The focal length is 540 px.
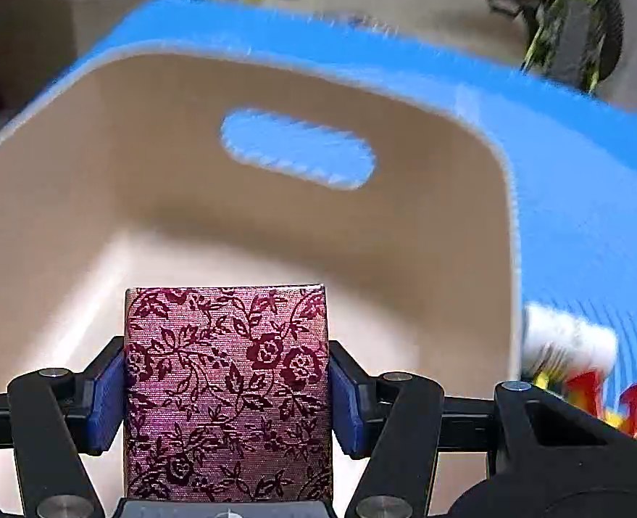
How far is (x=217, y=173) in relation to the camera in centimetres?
29.4

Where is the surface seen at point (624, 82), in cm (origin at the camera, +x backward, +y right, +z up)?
(-129.1, 87.9, 46.8)

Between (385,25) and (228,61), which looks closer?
(228,61)

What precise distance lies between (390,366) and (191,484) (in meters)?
0.184

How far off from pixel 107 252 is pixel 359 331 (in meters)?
0.151

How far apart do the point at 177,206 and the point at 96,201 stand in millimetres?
52

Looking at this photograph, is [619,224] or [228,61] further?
[619,224]

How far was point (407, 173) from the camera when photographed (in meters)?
0.265

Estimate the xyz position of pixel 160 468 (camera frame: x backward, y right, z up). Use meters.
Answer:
(-0.114, -0.035, -0.049)

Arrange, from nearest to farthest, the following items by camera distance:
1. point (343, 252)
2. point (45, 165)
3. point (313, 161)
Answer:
1. point (45, 165)
2. point (343, 252)
3. point (313, 161)

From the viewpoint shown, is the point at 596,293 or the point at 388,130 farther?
the point at 596,293

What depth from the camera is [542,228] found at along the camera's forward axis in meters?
0.378

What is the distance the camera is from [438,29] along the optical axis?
1.596m

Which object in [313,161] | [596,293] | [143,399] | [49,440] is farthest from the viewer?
[313,161]

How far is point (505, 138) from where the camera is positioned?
44.5cm

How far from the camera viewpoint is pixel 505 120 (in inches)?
18.17

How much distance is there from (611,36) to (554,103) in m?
0.991

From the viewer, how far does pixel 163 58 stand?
24.8cm

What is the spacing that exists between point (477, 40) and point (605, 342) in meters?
1.536

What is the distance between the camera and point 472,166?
236 mm

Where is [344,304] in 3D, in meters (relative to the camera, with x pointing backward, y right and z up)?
(-0.310, 0.015, -0.026)

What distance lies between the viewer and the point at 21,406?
7.8cm

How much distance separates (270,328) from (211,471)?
0.119ft
